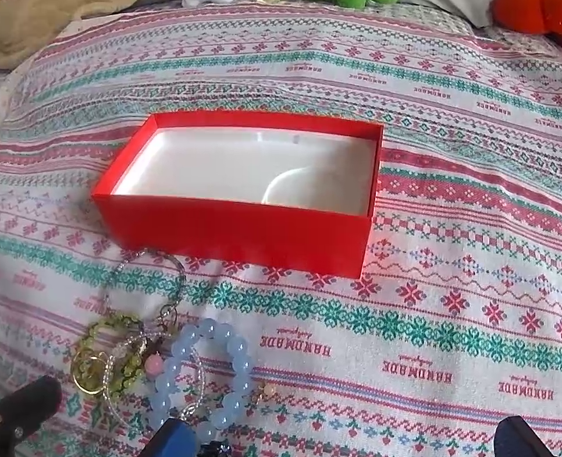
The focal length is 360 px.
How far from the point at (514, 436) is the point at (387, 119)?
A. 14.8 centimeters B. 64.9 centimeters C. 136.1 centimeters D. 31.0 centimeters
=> D
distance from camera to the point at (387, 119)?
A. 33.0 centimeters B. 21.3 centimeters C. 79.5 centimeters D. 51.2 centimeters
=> A
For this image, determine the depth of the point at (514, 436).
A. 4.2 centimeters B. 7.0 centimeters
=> B
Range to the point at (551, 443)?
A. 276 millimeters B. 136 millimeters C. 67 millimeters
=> B
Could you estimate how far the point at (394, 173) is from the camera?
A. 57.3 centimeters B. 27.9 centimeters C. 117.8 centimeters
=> B
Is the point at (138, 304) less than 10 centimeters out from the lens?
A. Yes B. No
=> B
